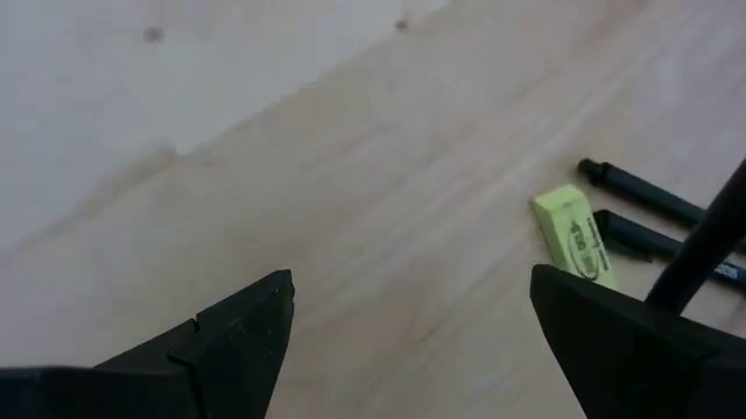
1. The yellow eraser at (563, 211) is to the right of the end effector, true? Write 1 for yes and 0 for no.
1
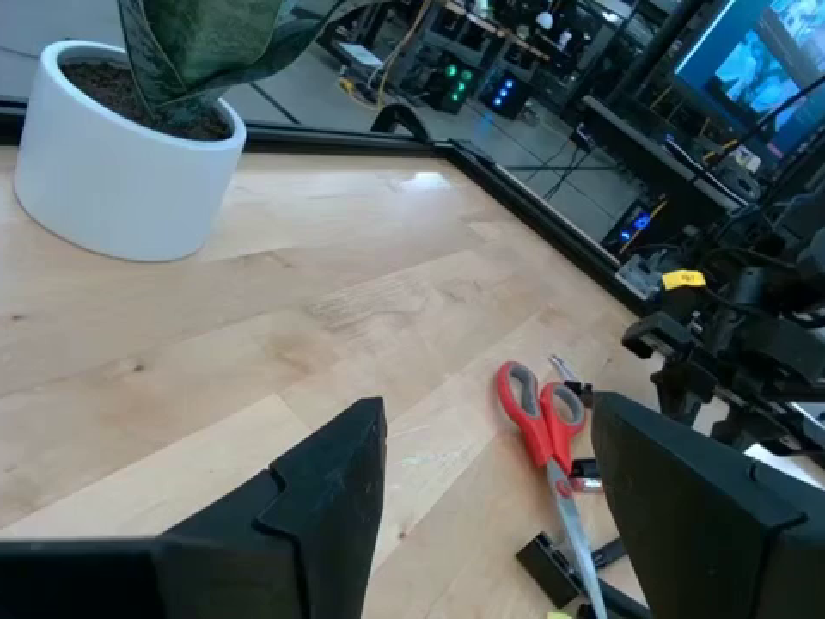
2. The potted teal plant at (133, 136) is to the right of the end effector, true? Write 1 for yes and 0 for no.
0
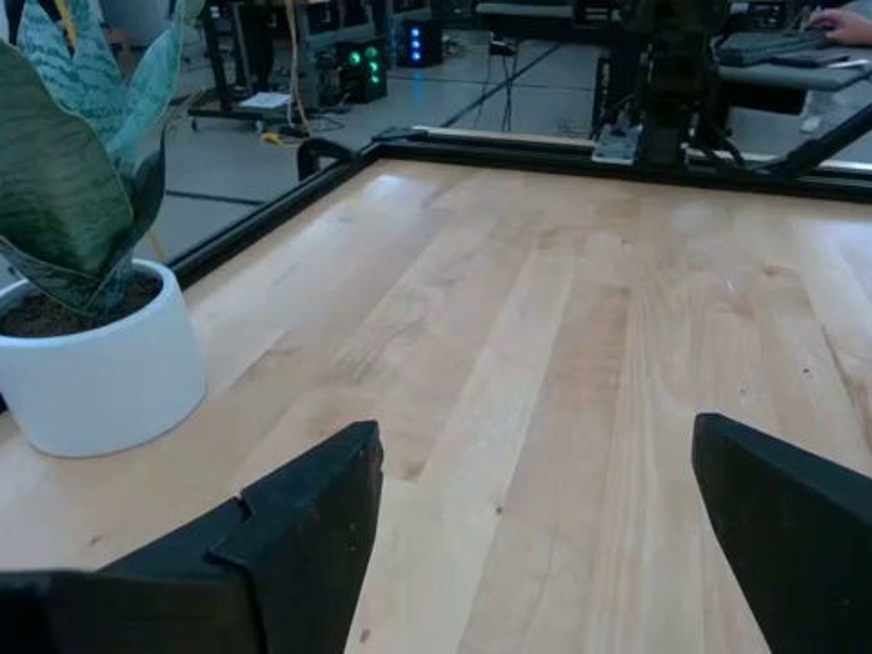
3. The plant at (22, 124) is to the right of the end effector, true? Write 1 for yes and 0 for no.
0
